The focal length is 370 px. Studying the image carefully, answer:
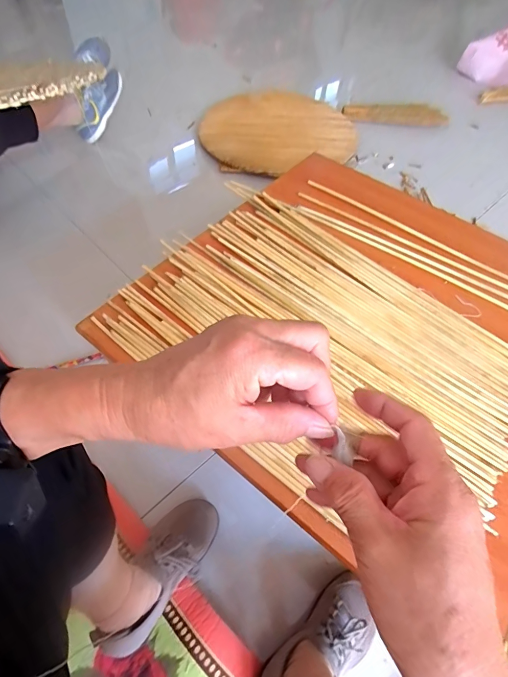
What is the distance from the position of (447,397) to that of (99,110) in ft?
4.552

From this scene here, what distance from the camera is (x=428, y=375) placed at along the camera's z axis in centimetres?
58.0

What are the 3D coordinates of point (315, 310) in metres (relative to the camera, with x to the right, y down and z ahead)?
(0.106, -0.048, 0.650)

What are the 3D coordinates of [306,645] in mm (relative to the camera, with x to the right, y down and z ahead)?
(75, 435, 529)

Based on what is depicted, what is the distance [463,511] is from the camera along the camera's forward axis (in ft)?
0.586

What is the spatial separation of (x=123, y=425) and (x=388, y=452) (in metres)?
0.159

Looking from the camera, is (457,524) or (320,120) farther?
(320,120)

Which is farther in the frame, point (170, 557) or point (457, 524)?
point (170, 557)

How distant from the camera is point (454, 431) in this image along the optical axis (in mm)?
538

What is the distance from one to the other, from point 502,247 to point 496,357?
27.9 centimetres

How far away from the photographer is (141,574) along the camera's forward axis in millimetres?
536

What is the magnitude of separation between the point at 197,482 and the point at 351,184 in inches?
28.65

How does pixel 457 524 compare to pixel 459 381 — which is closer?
pixel 457 524

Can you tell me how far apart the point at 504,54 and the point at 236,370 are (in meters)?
2.217

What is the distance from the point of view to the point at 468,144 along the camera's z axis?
4.582ft

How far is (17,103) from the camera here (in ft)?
2.704

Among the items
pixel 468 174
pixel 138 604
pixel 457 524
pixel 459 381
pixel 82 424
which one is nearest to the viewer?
pixel 457 524

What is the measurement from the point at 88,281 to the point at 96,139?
0.703 metres

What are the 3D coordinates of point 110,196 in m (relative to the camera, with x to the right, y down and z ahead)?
(-0.572, -0.564, 1.485)

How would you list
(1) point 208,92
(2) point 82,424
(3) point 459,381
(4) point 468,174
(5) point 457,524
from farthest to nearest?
(1) point 208,92
(4) point 468,174
(3) point 459,381
(2) point 82,424
(5) point 457,524

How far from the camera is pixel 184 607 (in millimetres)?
594

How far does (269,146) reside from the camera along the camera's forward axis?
4.292 feet

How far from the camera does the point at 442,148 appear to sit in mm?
1370
